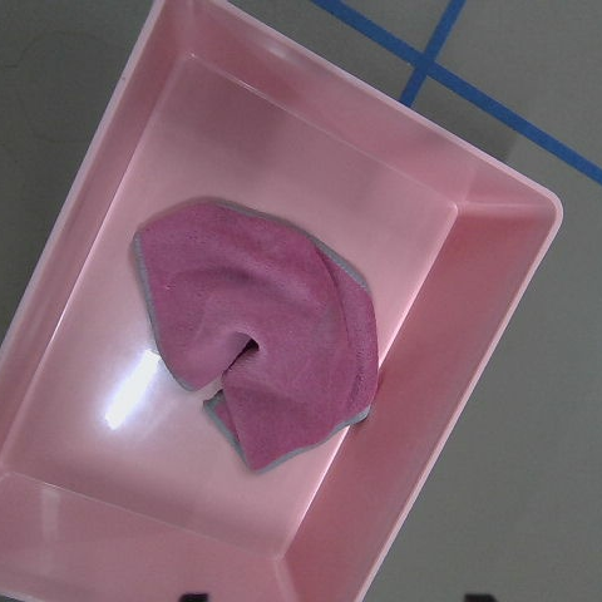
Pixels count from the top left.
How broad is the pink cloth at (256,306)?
Somewhere near 144 millimeters.
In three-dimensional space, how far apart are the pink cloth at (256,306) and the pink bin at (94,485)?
Somewhere around 183 millimeters.
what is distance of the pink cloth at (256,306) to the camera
352 millimeters from the camera.
